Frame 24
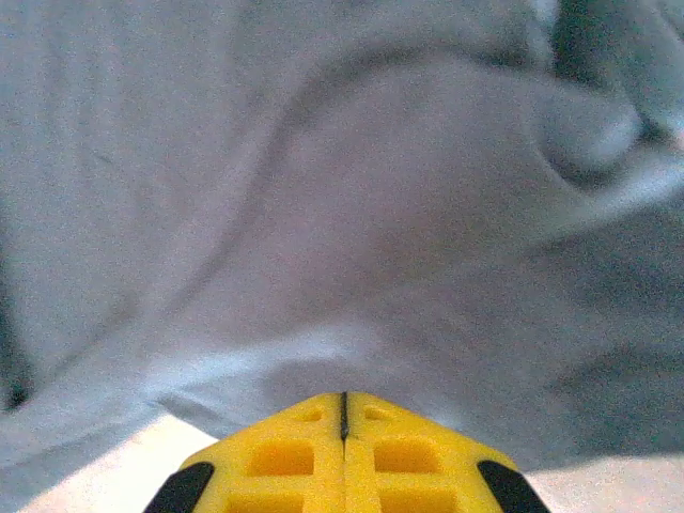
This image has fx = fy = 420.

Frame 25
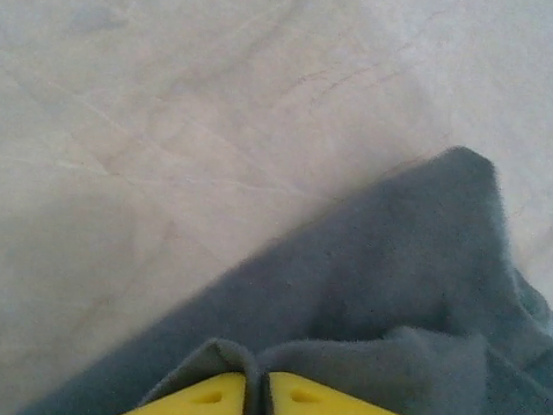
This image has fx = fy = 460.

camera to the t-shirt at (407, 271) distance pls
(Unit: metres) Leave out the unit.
0.132
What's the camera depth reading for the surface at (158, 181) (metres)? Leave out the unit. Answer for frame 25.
0.112
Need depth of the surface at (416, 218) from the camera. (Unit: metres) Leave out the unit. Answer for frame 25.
0.135
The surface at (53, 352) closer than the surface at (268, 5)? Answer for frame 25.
Yep
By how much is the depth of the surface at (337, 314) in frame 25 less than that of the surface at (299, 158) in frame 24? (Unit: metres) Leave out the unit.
0.021
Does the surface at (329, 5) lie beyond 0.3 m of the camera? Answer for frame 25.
Nope
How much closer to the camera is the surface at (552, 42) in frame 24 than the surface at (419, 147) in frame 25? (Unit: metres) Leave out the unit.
0.044
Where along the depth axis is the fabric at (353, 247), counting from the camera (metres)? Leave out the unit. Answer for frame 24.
0.148
